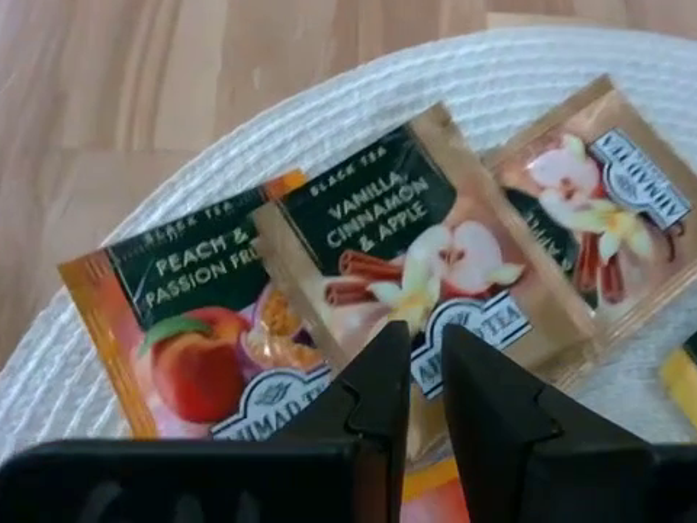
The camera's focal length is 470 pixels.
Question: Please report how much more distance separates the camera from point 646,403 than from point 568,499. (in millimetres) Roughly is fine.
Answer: 70 mm.

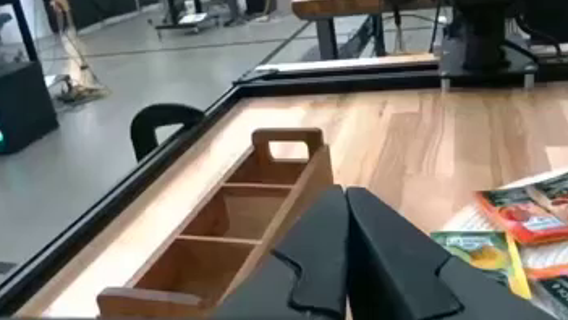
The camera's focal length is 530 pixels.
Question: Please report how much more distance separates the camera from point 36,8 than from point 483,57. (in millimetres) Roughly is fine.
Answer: 3498 mm.

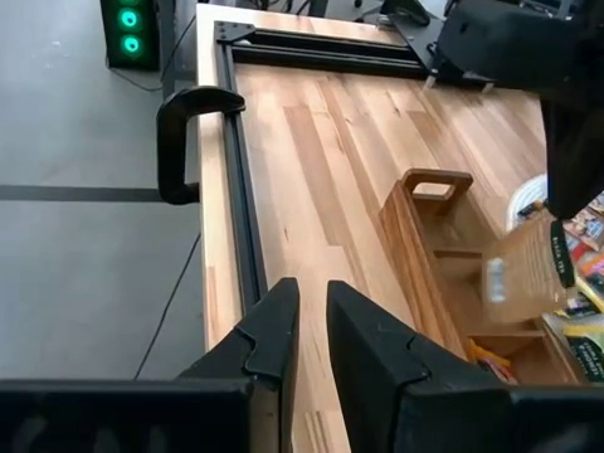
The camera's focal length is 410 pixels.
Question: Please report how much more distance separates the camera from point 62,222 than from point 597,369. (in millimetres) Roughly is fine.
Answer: 972 mm.

